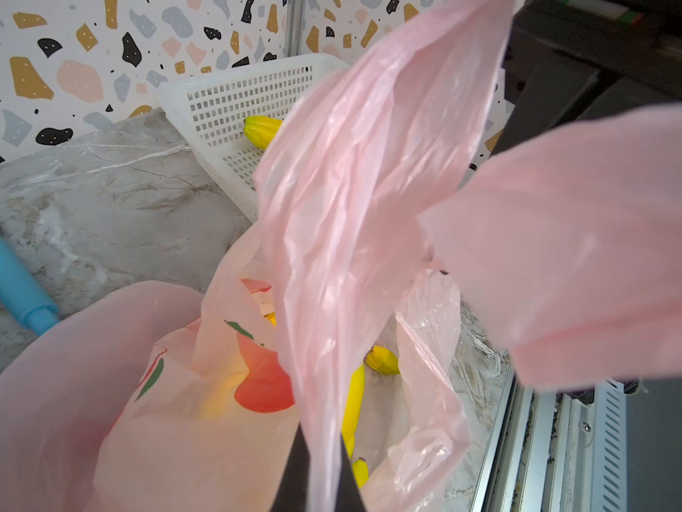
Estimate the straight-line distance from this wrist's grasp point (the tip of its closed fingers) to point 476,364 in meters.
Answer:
0.36

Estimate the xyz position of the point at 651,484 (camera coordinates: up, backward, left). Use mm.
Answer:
(-255, -361, -370)

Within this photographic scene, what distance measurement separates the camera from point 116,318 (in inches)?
9.88

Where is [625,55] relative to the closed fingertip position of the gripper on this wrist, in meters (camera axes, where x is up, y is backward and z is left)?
(0.115, -0.010, -0.099)

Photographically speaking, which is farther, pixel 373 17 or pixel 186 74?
pixel 373 17

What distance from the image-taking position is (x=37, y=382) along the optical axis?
18.8 centimetres

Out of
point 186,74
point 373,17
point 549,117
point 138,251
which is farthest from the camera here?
point 373,17

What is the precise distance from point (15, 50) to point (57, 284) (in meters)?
0.29

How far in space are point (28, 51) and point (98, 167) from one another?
14.6 centimetres

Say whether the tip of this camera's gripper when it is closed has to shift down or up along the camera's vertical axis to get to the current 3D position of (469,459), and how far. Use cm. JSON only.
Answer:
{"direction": "down", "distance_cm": 15.9}

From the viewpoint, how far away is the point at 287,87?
523mm

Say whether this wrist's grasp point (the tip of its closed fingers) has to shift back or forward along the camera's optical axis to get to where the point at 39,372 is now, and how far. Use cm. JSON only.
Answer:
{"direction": "forward", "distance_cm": 9.7}

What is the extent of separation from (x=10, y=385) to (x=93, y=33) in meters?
0.47

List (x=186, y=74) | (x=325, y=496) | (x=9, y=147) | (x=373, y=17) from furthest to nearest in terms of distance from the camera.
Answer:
(x=373, y=17)
(x=186, y=74)
(x=9, y=147)
(x=325, y=496)

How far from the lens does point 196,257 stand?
36.6 cm

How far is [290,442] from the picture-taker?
0.13 metres

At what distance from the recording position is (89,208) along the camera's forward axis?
0.36 meters

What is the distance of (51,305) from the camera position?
26.9 centimetres

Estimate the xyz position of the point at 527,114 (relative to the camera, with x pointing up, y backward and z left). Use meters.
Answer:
(0.050, -0.117, -0.070)

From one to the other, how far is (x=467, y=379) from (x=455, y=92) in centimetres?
37.5

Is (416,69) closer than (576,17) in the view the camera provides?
Yes

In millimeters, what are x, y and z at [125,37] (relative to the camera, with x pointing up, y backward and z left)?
(321, -440, 340)

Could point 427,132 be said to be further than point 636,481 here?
No

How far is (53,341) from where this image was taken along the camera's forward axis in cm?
20.5

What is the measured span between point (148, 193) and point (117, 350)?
0.23 meters

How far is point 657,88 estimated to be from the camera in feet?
0.32

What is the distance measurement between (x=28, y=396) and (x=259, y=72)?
479 millimetres
